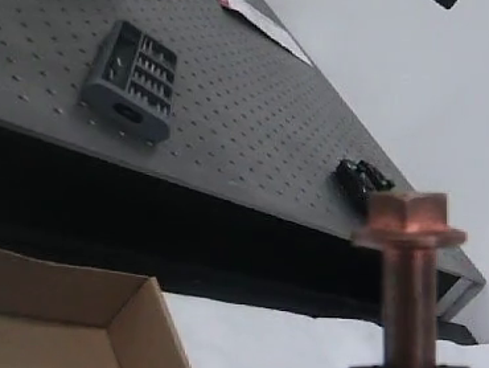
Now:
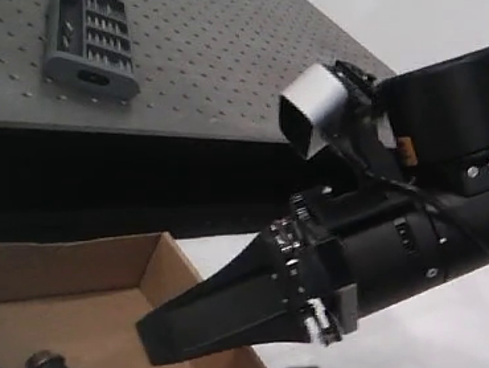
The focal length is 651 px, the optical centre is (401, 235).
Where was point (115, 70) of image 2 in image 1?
[151, 111]
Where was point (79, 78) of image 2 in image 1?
[114, 110]
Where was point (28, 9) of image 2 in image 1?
[84, 37]
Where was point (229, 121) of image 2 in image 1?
[246, 188]
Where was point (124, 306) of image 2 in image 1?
[86, 346]
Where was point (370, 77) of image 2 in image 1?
[390, 183]
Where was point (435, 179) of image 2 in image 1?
moved
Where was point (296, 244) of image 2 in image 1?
moved
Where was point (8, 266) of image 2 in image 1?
out of view
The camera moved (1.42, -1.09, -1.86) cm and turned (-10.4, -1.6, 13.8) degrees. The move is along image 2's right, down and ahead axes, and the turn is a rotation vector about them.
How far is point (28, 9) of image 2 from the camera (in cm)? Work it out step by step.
Match in image 1: (84, 37)
Lens distortion: too large to triangulate
Estimated depth ≈ 59.5 cm
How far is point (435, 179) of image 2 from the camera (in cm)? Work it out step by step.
Match in image 1: it moved, so can't triangulate
Estimated depth ≈ 32.1 cm
